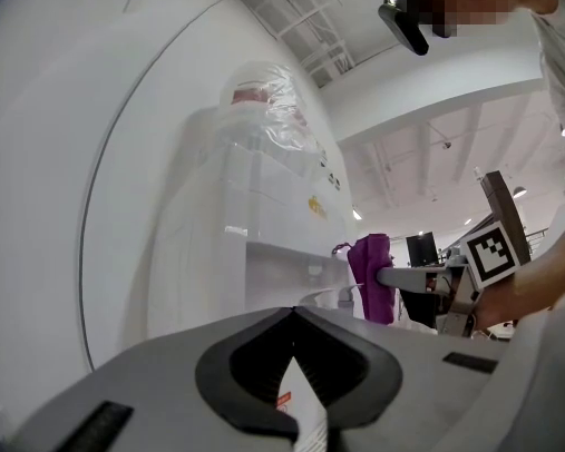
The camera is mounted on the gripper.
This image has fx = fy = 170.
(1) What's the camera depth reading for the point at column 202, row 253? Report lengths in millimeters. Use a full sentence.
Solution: The estimated depth of the point at column 202, row 253 from the camera is 131 millimetres.
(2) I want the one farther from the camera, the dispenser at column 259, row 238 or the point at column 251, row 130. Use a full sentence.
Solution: Comparing the dispenser at column 259, row 238 with the point at column 251, row 130, the object at greater depth is the point at column 251, row 130.
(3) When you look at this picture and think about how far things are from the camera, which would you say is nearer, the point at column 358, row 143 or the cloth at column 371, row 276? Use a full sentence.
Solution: From the camera's viewpoint, the closer of the point at column 358, row 143 and the cloth at column 371, row 276 is the cloth at column 371, row 276.
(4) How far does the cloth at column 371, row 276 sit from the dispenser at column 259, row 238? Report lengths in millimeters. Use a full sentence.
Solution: The distance of the dispenser at column 259, row 238 from the cloth at column 371, row 276 is about 189 millimetres.
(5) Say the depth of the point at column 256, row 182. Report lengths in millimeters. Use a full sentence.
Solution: From where the picture was taken, the point at column 256, row 182 is about 155 millimetres away.
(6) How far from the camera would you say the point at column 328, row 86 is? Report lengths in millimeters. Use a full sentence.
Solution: The point at column 328, row 86 sits 2035 millimetres from the camera.
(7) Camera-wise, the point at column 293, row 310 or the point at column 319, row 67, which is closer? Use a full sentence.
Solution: Comparing the point at column 293, row 310 and the point at column 319, row 67, the smaller distance from the camera belongs to the point at column 293, row 310.
